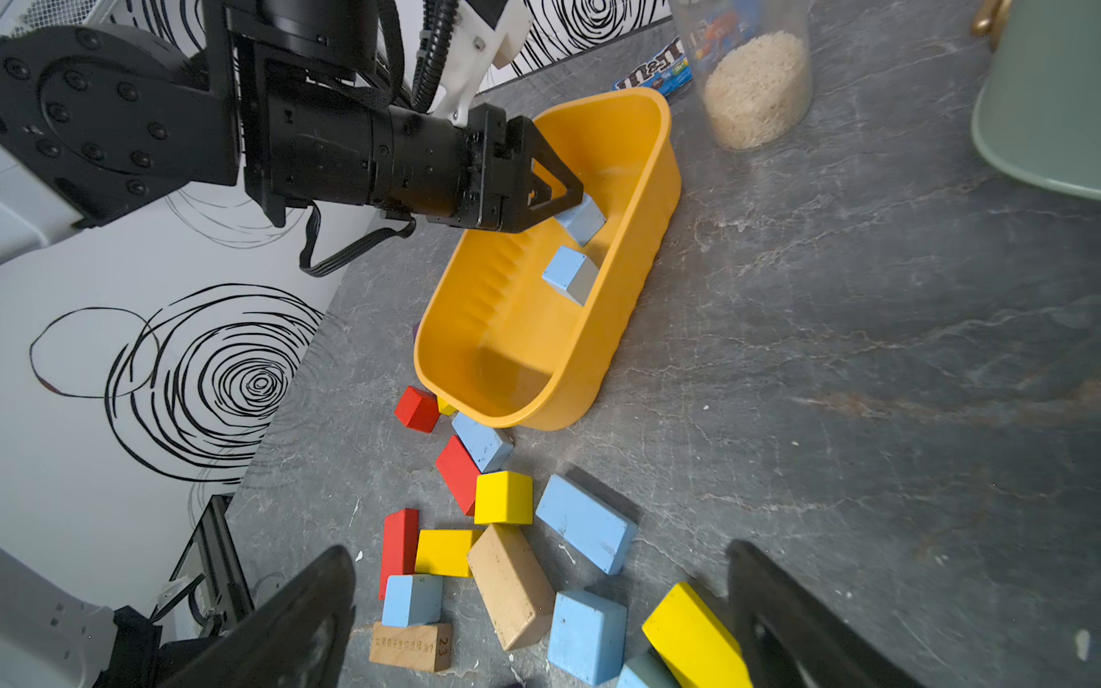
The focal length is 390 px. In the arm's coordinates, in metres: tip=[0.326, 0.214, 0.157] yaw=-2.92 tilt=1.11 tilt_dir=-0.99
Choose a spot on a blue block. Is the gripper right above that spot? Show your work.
Blue block: at (586, 522)
Where the gripper would land: (705, 574)
Gap right in the picture ≈ -0.060 m
Gap up in the picture ≈ 0.026 m
Picture right, in the arm's axes = (cos(yaw), sin(yaw)) = (cos(-2.92), sin(-2.92)) = (-0.976, -0.220)
Picture up, in the arm's axes = (-sin(yaw), cos(yaw)) = (0.220, -0.976)
Move = gap right × picture right + gap up × picture up = -0.060 × (-0.976, -0.220) + 0.026 × (0.220, -0.976) = (0.064, -0.012) m
Goal = tip + move = (0.326, 0.214) + (0.064, -0.012) = (0.390, 0.202) m
Length of the move = √(0.064² + (-0.012)²) = 0.065 m
Lined up (within 0.02 m)? 0.065 ≥ 0.02, so no
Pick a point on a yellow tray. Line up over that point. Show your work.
Yellow tray: at (514, 352)
Where the gripper would land: (705, 574)
Gap right in the picture ≈ -0.129 m
Gap up in the picture ≈ 0.159 m
Picture right, in the arm's axes = (cos(yaw), sin(yaw)) = (cos(-2.92), sin(-2.92)) = (-0.976, -0.220)
Picture up, in the arm's axes = (-sin(yaw), cos(yaw)) = (0.220, -0.976)
Move = gap right × picture right + gap up × picture up = -0.129 × (-0.976, -0.220) + 0.159 × (0.220, -0.976) = (0.161, -0.127) m
Goal = tip + move = (0.326, 0.214) + (0.161, -0.127) = (0.487, 0.087) m
Length of the move = √(0.161² + (-0.127)²) = 0.205 m
Already lined up (within 0.02 m)? 0.205 ≥ 0.02, so no
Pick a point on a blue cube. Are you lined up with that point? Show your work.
Blue cube: at (414, 593)
Where the gripper would land: (705, 574)
Gap right in the picture ≈ -0.197 m
Gap up in the picture ≈ -0.012 m
Picture right, in the arm's axes = (cos(yaw), sin(yaw)) = (cos(-2.92), sin(-2.92)) = (-0.976, -0.220)
Picture up, in the arm's axes = (-sin(yaw), cos(yaw)) = (0.220, -0.976)
Move = gap right × picture right + gap up × picture up = -0.197 × (-0.976, -0.220) + (-0.012) × (0.220, -0.976) = (0.190, 0.055) m
Goal = tip + move = (0.326, 0.214) + (0.190, 0.055) = (0.516, 0.269) m
Length of the move = √(0.190² + 0.055²) = 0.198 m
Lined up (within 0.02 m)? 0.198 ≥ 0.02, so no
